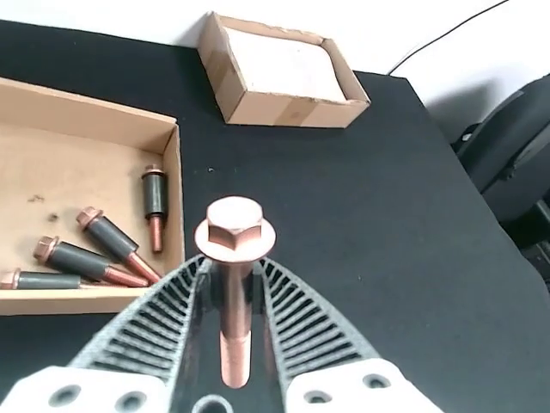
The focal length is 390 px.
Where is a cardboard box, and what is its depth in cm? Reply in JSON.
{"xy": [243, 107], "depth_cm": 40.1}
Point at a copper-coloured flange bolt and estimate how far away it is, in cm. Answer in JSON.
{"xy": [96, 225], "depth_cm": 27.7}
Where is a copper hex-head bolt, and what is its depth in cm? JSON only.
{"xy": [235, 237], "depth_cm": 10.7}
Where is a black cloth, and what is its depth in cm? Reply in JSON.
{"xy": [376, 212], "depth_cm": 47.6}
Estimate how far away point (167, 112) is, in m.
0.376
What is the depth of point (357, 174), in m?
0.493
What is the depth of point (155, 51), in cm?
40.8
